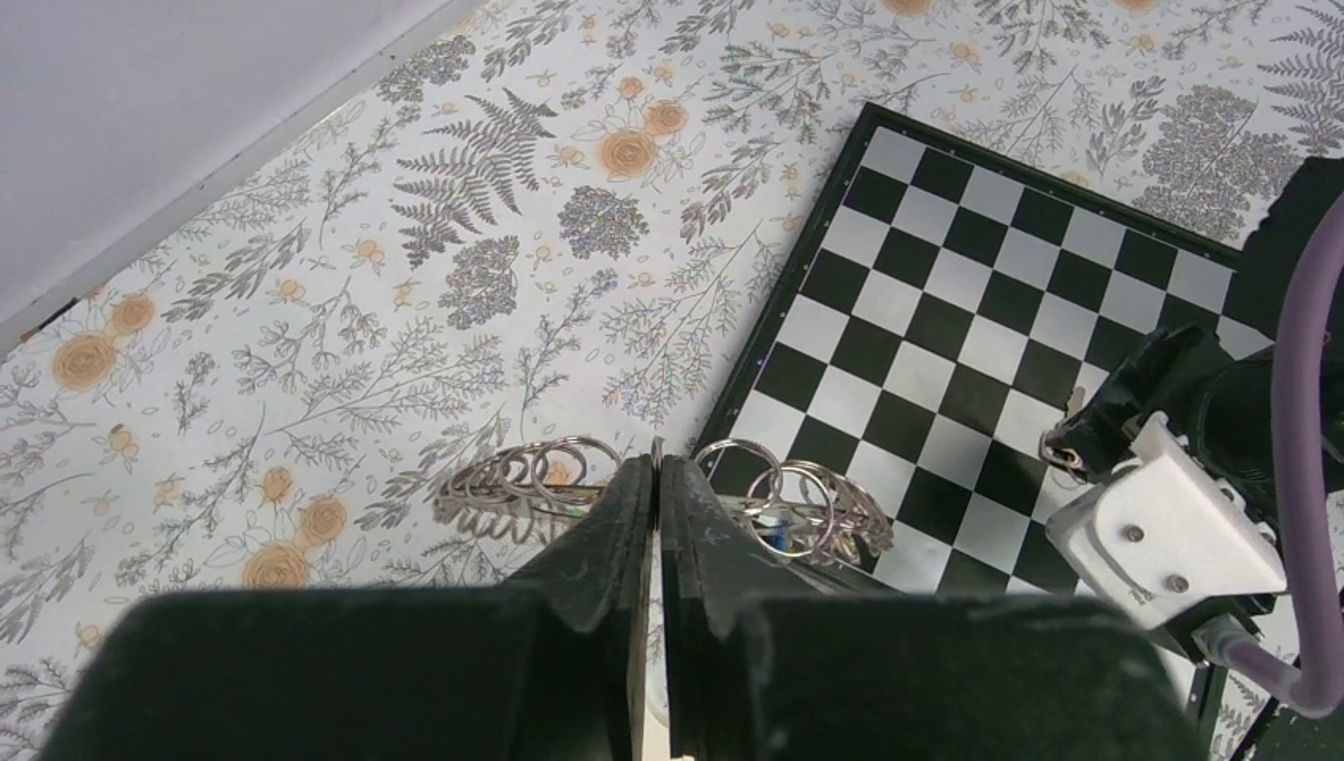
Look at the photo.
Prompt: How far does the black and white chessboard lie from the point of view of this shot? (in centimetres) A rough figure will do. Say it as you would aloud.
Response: Forty-three centimetres.

